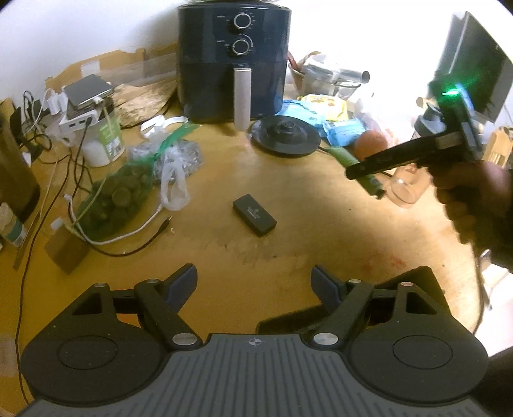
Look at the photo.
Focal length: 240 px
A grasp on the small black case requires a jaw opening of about 4 cm.
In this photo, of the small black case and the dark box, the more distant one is the small black case.
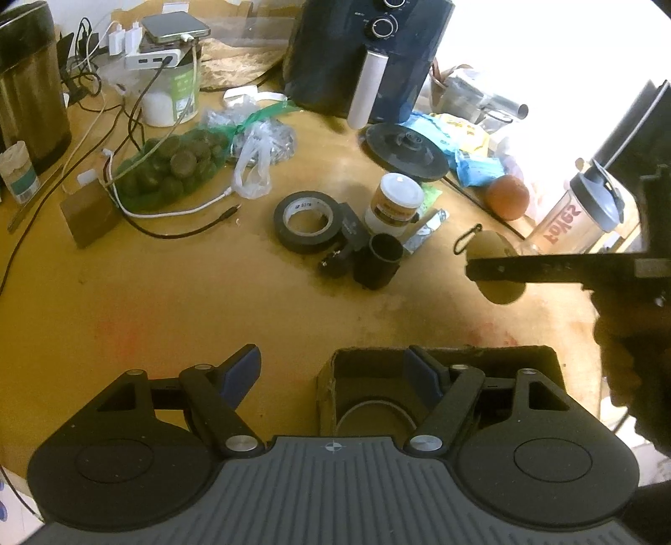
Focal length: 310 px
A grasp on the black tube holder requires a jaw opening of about 4 cm.
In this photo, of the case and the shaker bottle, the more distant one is the shaker bottle.
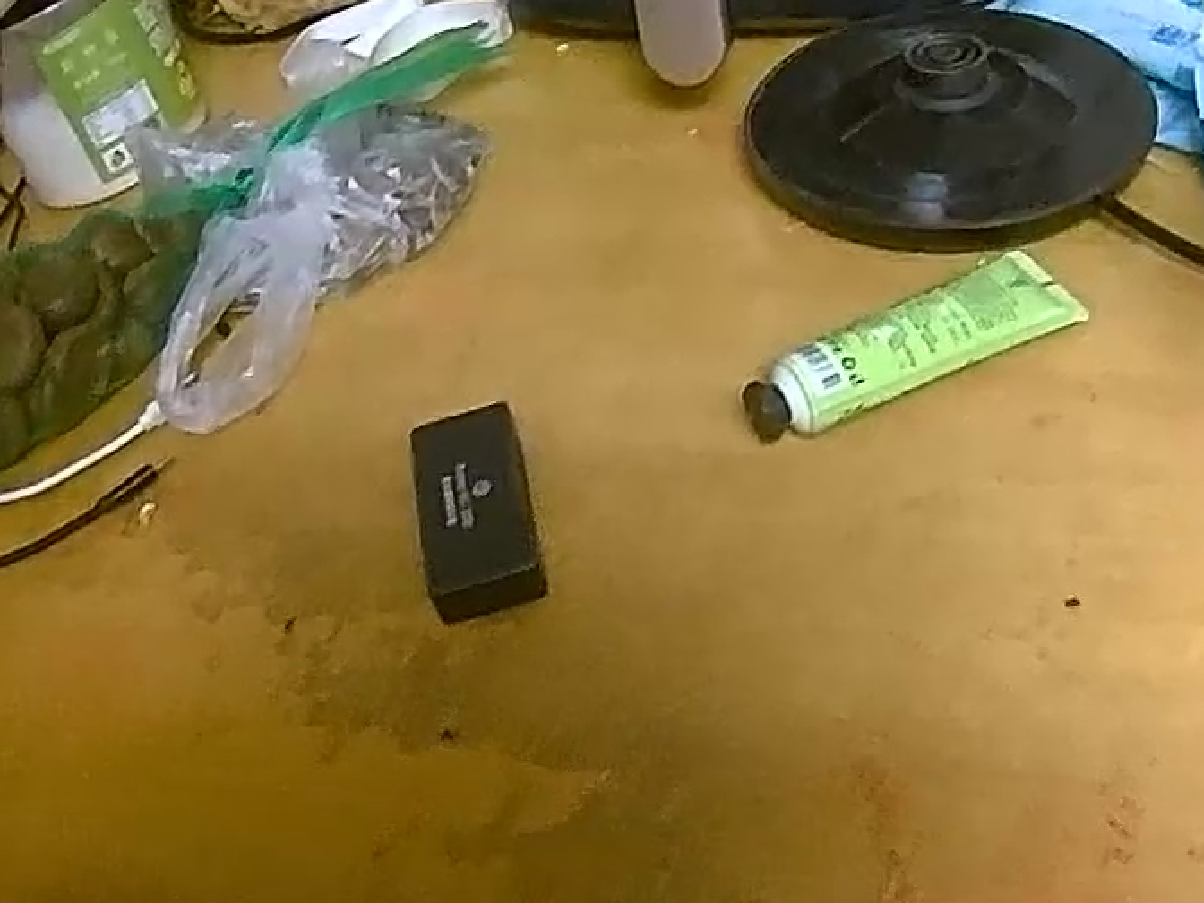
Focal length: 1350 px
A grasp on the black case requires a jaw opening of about 3 cm.
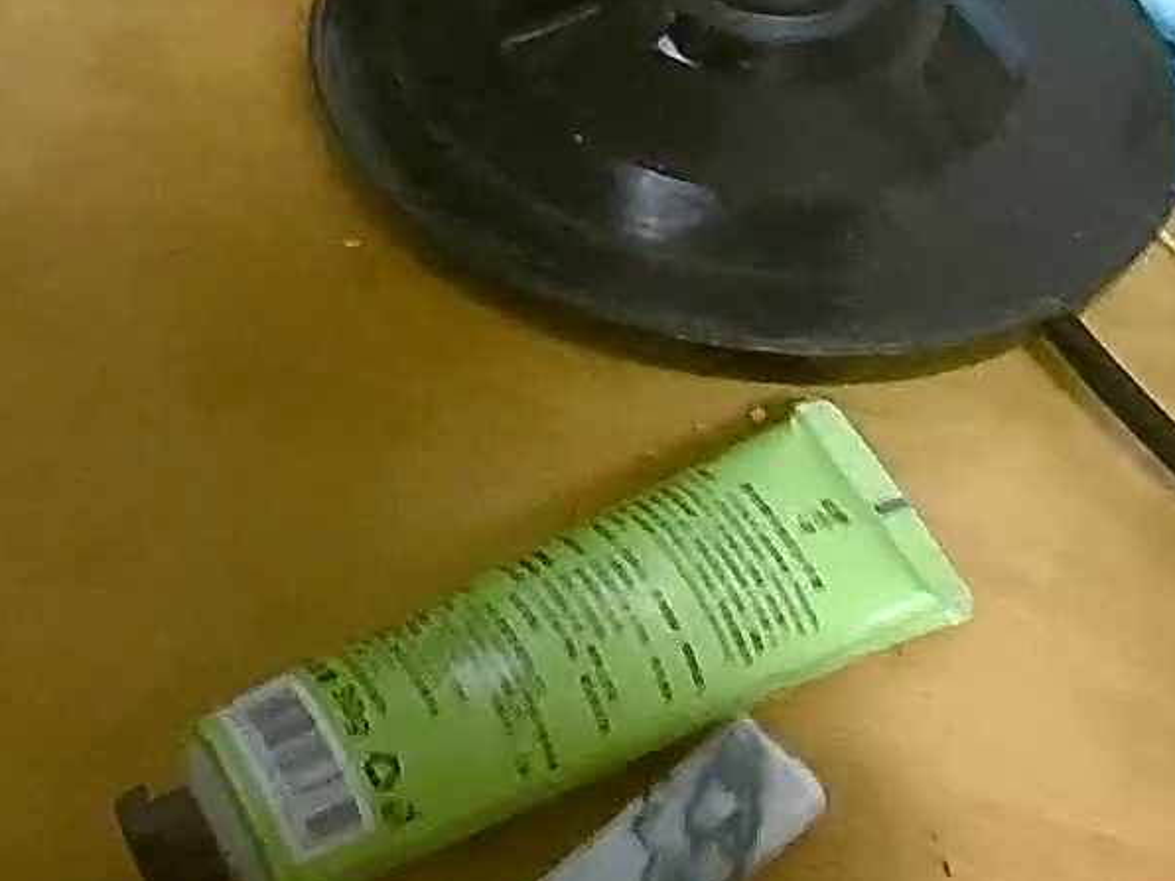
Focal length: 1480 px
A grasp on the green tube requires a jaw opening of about 3 cm.
